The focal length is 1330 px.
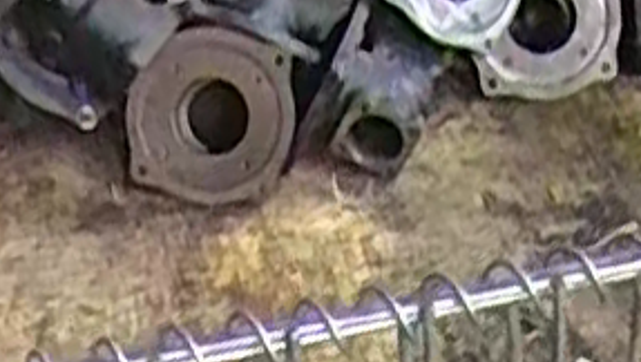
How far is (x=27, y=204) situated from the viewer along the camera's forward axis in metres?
1.311

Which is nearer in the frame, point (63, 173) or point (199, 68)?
point (199, 68)

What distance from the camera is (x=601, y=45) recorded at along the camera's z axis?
1.279m

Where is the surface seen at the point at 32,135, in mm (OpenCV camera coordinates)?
(-279, -44, 1279)

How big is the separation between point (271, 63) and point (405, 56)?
14.0 cm

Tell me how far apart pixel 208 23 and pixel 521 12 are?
1.059 ft

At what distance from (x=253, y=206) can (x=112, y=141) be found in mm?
148

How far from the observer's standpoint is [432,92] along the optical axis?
124.6 cm

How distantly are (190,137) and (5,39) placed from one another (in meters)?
0.185

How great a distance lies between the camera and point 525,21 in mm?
1261

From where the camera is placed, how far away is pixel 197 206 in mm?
1181

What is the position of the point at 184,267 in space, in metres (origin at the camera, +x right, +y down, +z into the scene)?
(-0.119, 0.075, 1.151)

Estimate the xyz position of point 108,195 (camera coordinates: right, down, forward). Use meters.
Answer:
(-0.198, 0.014, 1.233)

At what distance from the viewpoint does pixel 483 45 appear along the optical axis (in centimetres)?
124.1

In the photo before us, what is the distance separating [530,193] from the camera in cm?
121.9

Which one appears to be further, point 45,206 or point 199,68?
point 45,206

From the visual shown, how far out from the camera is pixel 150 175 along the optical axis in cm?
123.3

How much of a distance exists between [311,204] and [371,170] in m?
0.062

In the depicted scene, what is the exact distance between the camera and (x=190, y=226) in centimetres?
119.1

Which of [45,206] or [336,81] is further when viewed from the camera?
[45,206]

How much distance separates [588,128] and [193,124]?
37.8 cm
